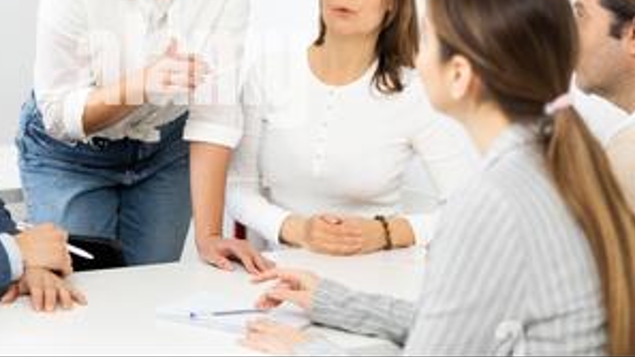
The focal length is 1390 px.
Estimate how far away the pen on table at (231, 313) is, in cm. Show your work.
Endpoints: (189, 315), (264, 310)
True size: about 11.4 cm
Size in pixels = sqrt((264 - 189)^2 + (315 - 310)^2) = 75 px
Distance from the camera = focal length * true size / size in pixels = 1390 * 11.4 / 75 = 211.3 cm
